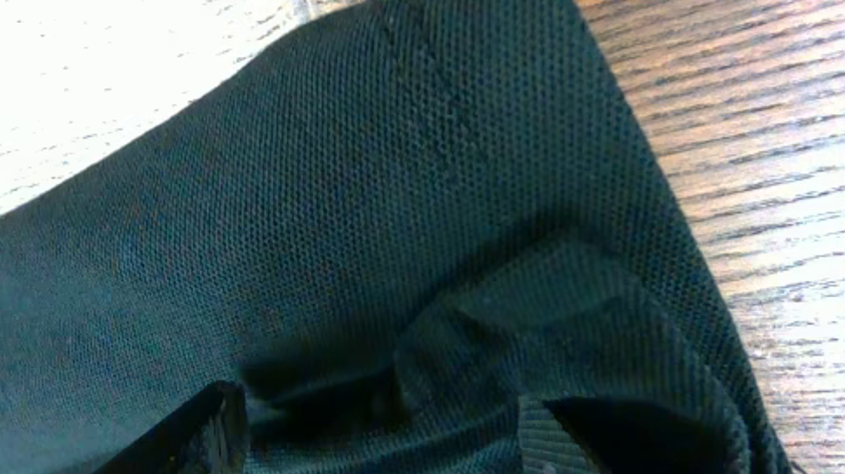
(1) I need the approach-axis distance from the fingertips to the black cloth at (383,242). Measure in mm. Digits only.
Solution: 11
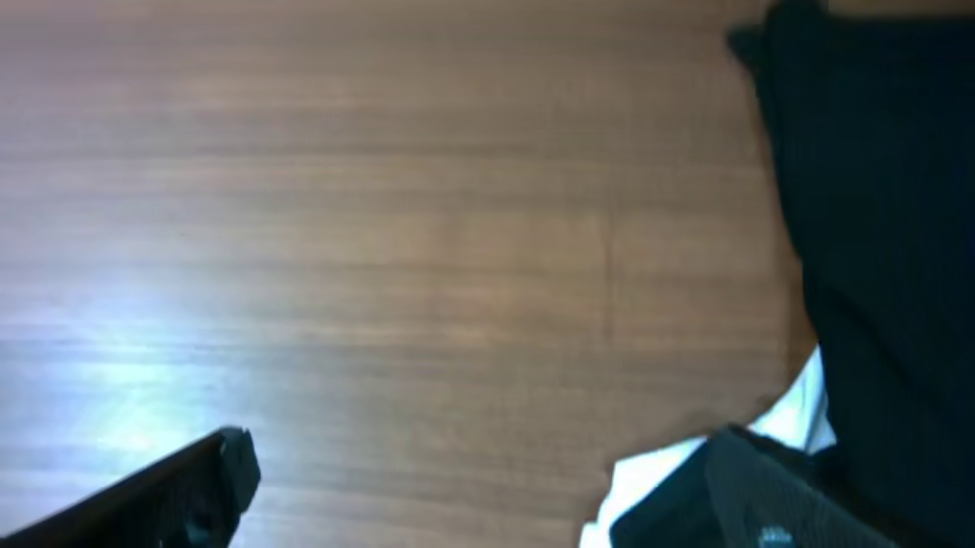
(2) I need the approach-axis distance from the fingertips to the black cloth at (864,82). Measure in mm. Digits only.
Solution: 329
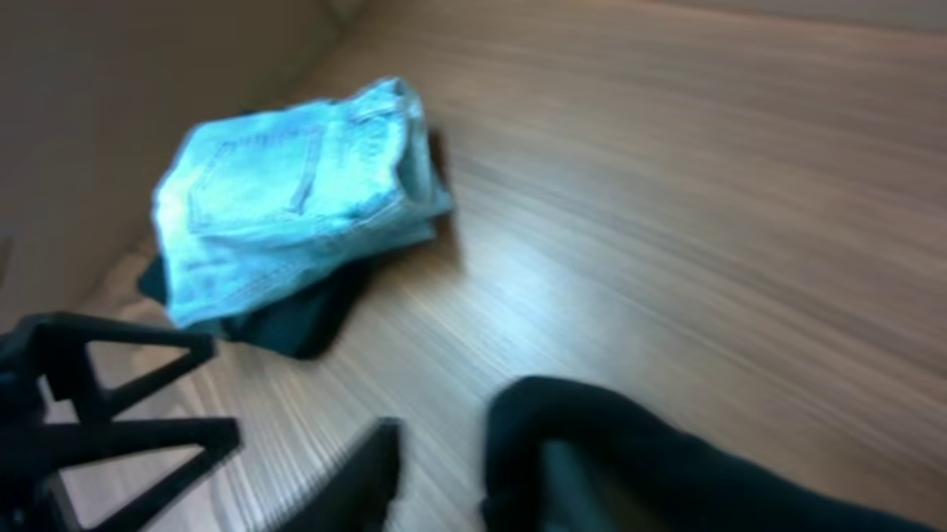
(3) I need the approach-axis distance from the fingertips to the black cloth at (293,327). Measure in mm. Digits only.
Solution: 293
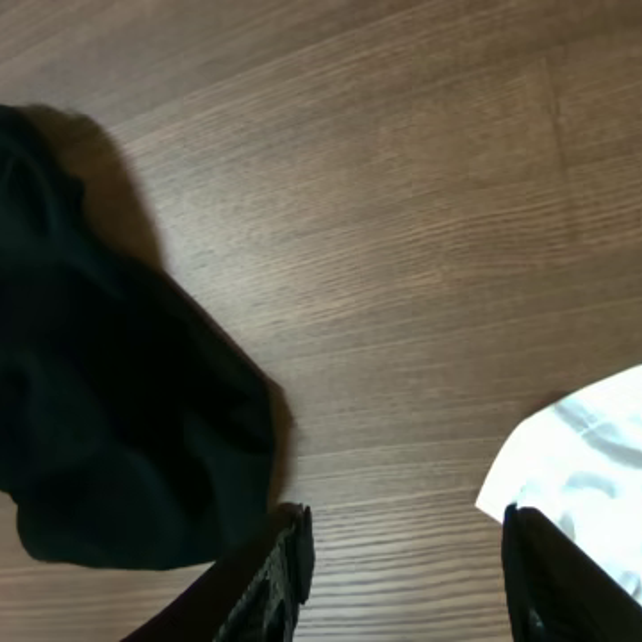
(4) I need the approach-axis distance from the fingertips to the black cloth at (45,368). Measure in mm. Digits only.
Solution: 237
